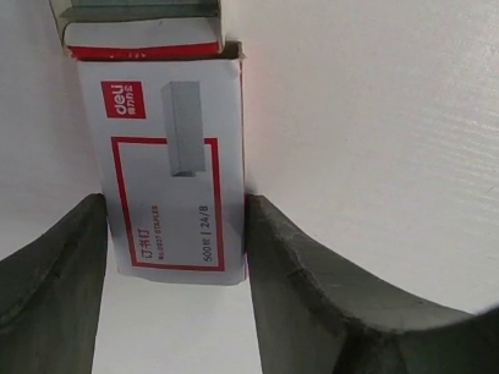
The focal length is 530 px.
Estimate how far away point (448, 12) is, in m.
0.115
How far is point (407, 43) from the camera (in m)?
0.120
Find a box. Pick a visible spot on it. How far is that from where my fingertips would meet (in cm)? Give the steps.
Where the fingertips would meet: at (175, 206), depth ≈ 14.9 cm
Box: at (158, 72), depth ≈ 11.8 cm
Forward = object depth - fingertip depth = 11.8 - 14.9 = -3.1 cm
Right of the fingertips ≈ -0.3 cm
Down from the fingertips ≈ -3.3 cm
Straight-line distance = sqrt(forward^2 + right^2 + down^2) = sqrt((-3.1)^2 + (-0.3)^2 + (-3.3)^2) = 4.5 cm
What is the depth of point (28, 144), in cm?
15.4
